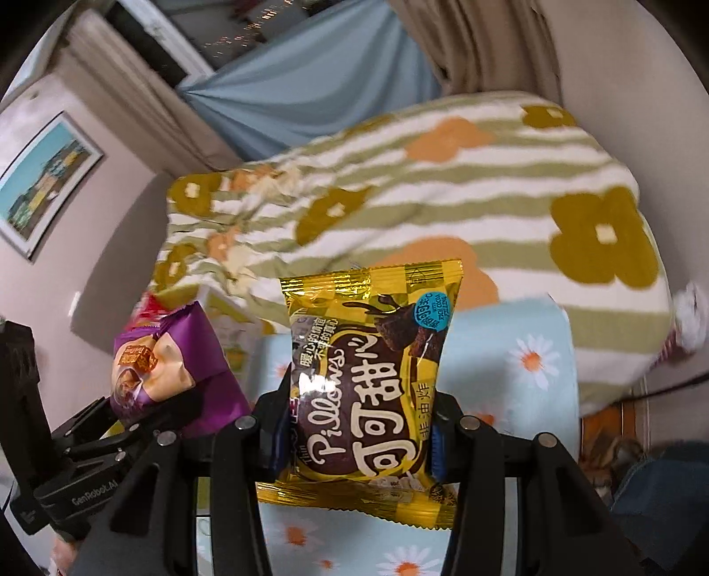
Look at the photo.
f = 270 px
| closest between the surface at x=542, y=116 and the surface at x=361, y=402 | The surface at x=361, y=402 |
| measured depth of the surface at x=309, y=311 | 10.4 cm |
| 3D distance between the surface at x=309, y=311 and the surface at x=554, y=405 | 23.0 cm |
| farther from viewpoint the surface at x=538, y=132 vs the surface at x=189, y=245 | The surface at x=189, y=245 |
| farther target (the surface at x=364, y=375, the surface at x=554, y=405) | The surface at x=554, y=405 |
